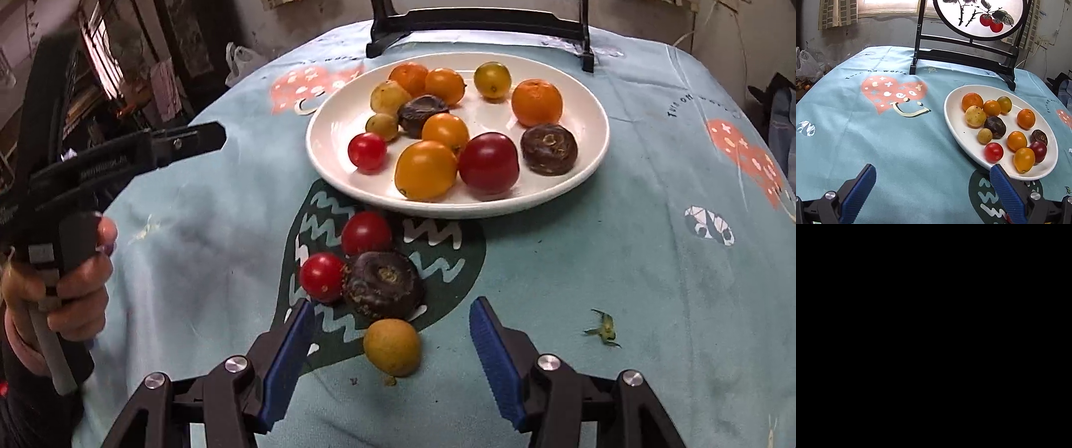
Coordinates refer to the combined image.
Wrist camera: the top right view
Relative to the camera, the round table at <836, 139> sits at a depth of 7.8 in.
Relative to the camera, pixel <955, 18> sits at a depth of 15.8 in.
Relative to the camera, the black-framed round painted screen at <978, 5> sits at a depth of 14.1 in.
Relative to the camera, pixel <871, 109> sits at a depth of 10.4 in.
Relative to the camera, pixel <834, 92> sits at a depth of 10.9 in.
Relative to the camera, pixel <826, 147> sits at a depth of 7.1 in.
